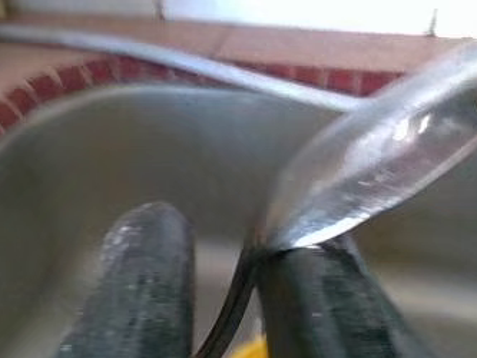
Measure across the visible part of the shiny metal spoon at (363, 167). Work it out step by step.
Actual span ≈ 1.5 cm
Edges: (328, 126), (395, 205)
Span in the image = √((395 − 328)² + (205 − 126)²) = 104 px
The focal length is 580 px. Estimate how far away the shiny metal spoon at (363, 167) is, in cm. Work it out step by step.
Distance = focal length × actual span / span in the image = 580 × 1.5 / 104 = 8.4 cm
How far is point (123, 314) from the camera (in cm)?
6.6
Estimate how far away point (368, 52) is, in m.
0.364
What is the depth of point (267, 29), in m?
0.401
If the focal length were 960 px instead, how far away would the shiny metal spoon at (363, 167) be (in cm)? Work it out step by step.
Distance = focal length × actual span / span in the image = 960 × 1.5 / 104 = 13.8 cm
